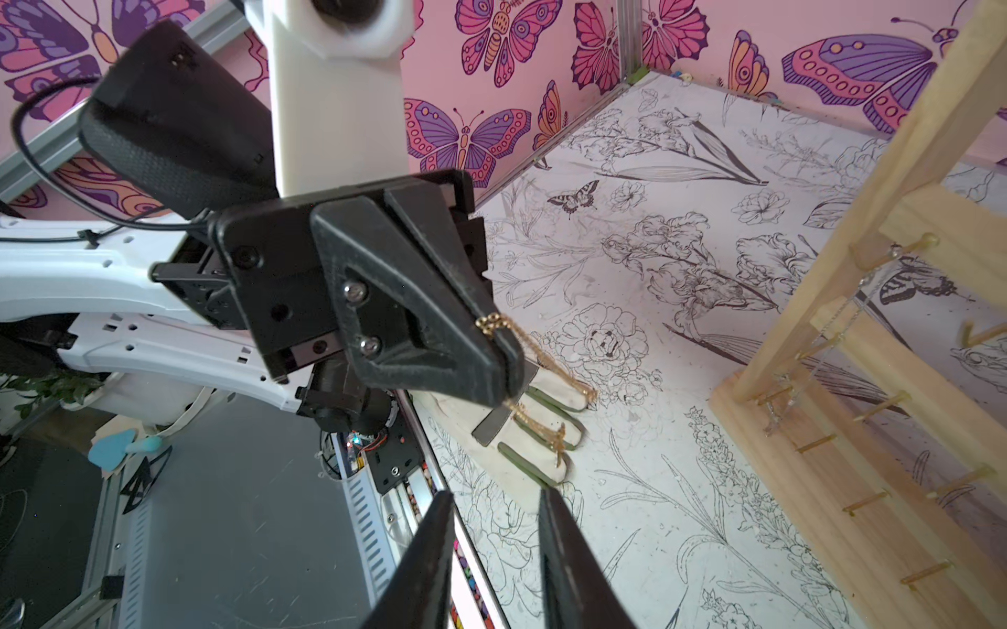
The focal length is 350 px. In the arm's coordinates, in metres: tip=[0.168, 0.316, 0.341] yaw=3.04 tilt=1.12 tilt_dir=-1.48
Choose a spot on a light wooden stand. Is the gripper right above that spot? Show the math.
Light wooden stand: pixel (907, 566)
Going straight down, the gripper lands at: (618, 564)
Gap right in the image ≈ 0.215 m
Gap up in the image ≈ -0.002 m
Image right, in the arm's axes = (cos(yaw), sin(yaw)) = (cos(3.04), sin(3.04)) = (-0.995, 0.101)
Image up, in the arm's axes = (-sin(yaw), cos(yaw)) = (-0.101, -0.995)
Move = gap right × image right + gap up × image up = 0.215 × (-0.995, 0.101) + (-0.002) × (-0.101, -0.995) = (-0.214, 0.024) m
New position = tip + move = (0.168, 0.316) + (-0.214, 0.024) = (-0.046, 0.340) m
Length of the move = √((-0.214)² + 0.024²) = 0.215 m
Lined up (within 0.02 m)? 0.215 ≥ 0.02, so no
